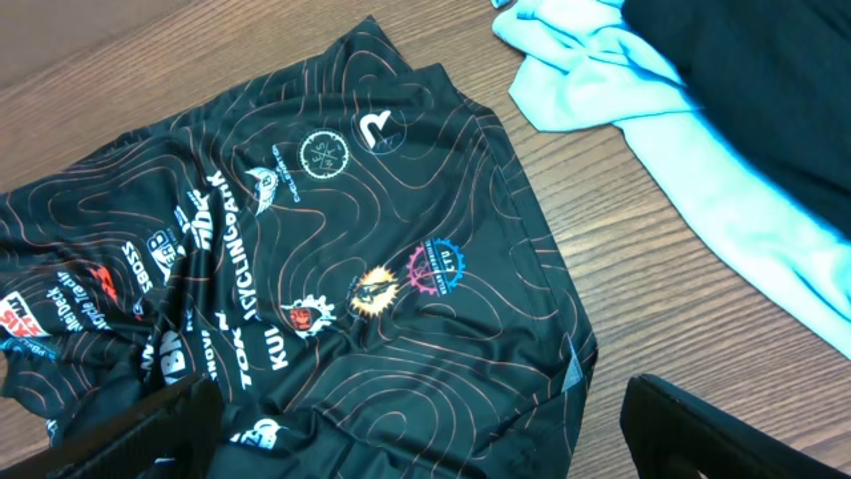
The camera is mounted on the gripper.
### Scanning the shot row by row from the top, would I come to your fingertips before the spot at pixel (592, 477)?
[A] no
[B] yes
[B] yes

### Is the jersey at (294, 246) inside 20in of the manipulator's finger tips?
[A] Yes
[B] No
[A] Yes

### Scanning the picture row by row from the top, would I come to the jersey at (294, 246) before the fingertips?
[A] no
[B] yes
[B] yes

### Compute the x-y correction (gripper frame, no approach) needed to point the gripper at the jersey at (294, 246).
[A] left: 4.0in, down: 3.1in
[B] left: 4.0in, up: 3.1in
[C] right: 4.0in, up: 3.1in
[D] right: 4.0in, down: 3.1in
[A] left: 4.0in, down: 3.1in

